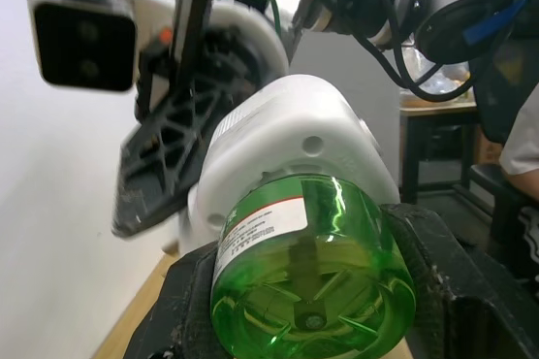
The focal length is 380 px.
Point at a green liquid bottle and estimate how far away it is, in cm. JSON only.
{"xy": [312, 300], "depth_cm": 8.2}
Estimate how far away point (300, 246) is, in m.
0.076
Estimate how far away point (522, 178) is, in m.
0.883
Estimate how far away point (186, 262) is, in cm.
9.0
